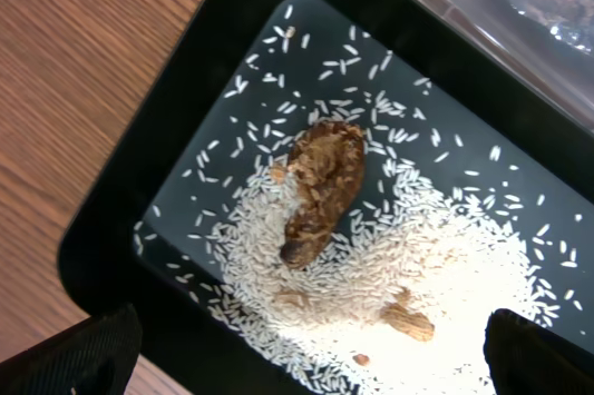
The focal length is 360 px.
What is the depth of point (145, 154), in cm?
16.1
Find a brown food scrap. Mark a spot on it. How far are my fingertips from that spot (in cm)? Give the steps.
Where the fingertips would meet: at (310, 324), depth: about 9.5 cm
Brown food scrap: at (327, 157), depth: about 15.5 cm
Forward = object depth - fingertip depth = 15.5 - 9.5 = 6.0 cm
Right of the fingertips: about 0.7 cm
Down from the fingertips: about -5.0 cm
Distance = sqrt(forward^2 + right^2 + down^2) = sqrt(6.0^2 + 0.7^2 + (-5.0)^2) = 7.8 cm
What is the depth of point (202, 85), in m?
0.161
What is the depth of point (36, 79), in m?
0.191
